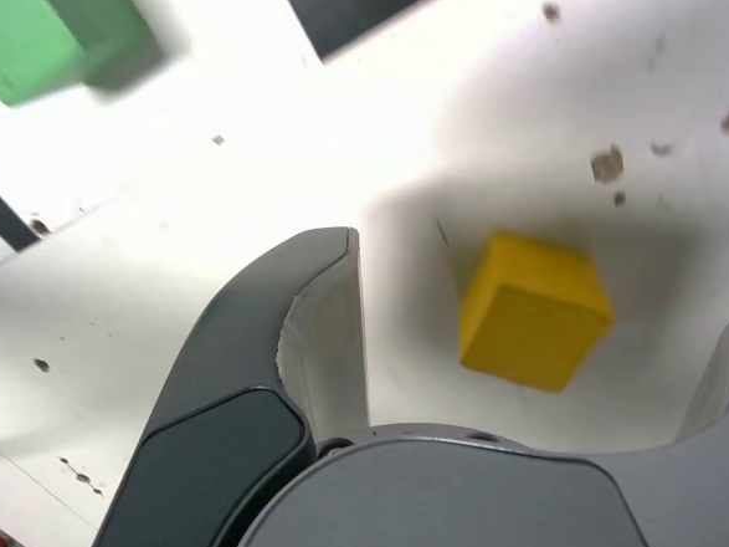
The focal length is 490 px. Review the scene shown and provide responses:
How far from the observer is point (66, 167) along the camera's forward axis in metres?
0.21

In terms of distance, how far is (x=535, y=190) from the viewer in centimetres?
18.3

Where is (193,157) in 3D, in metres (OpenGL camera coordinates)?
(-0.071, 0.048, -0.198)

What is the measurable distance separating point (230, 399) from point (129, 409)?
0.27m

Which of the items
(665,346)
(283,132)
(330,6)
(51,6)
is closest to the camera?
(51,6)

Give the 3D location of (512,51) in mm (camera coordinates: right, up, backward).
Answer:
(48, 73, -160)

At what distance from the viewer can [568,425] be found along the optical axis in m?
0.24

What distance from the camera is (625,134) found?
0.551ft

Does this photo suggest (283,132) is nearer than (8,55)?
No

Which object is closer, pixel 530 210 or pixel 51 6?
pixel 51 6

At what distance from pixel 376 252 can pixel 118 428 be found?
224 mm

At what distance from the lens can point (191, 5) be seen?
167 mm

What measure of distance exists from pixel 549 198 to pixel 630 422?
0.423ft

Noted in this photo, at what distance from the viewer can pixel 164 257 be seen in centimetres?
22.9

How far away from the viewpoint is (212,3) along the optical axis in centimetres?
16.6

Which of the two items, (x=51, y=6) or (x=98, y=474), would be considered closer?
(x=51, y=6)

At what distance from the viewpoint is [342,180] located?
193 millimetres

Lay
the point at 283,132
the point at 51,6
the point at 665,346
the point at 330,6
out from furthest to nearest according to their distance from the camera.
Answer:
the point at 665,346, the point at 283,132, the point at 330,6, the point at 51,6

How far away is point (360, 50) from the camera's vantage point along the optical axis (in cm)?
16.6

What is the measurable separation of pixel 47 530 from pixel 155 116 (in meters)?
0.41

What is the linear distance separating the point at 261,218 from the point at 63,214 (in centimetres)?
9.9

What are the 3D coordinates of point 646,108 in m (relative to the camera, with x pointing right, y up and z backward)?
(0.094, 0.055, -0.162)

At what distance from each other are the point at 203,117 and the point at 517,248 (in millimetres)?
132
